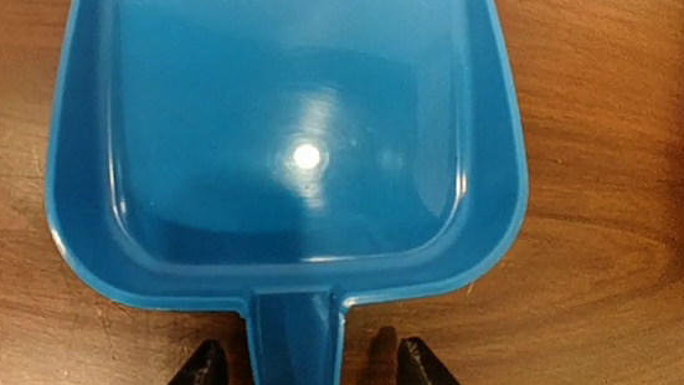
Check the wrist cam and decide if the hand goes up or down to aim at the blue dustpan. up
